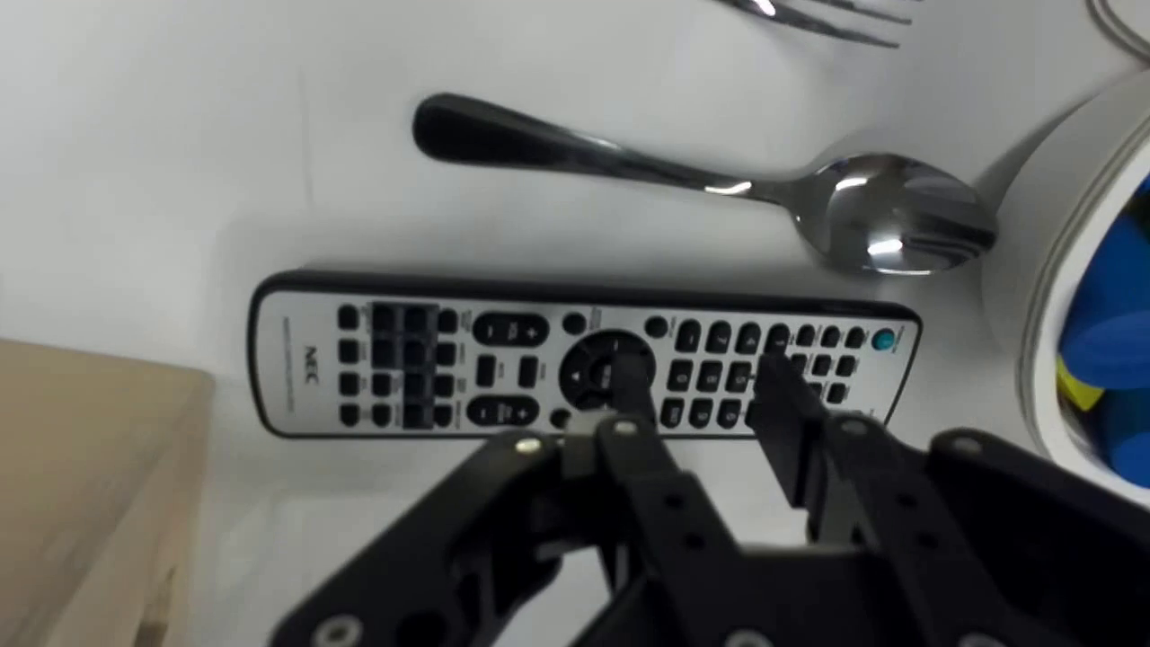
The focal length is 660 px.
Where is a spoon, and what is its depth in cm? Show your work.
Location: (885, 216)
Opposite edges: (423, 152), (998, 230)
Span in pixels = √((998 − 423)² + (230 − 152)²) = 580 px
Actual span ≈ 18.1 cm
Depth = focal length × actual span ÷ span in pixels = 660 × 18.1 ÷ 580 = 20.6 cm
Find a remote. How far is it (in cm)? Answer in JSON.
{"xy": [548, 359], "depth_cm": 19.8}
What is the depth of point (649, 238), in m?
0.208
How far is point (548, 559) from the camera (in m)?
0.121
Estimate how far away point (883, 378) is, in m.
0.229
